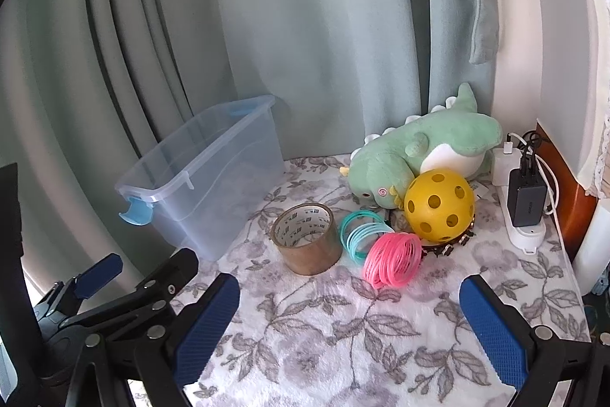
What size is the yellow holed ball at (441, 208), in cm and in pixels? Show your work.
Actual size ~ 8.6 cm
Edge pixels: (421, 173), (457, 236)
Size in pixels = sqrt((457 - 421)**2 + (236 - 173)**2) = 73 px
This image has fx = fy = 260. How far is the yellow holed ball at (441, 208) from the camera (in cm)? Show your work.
Depth = focal length * actual size / size in pixels = 260 * 8.6 / 73 = 30.6 cm
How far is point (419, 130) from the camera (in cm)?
33.7
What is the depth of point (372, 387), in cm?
19.8
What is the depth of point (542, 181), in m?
0.239
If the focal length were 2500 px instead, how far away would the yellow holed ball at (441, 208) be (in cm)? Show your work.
Depth = focal length * actual size / size in pixels = 2500 * 8.6 / 73 = 294.5 cm
